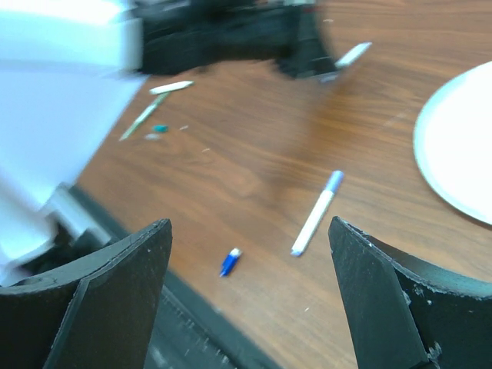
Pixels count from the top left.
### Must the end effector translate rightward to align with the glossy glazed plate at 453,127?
Yes.

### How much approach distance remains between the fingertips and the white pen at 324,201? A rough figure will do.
6 inches.

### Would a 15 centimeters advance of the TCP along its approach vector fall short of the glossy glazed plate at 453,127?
Yes.

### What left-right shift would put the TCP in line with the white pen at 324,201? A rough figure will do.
Right by 4 inches.

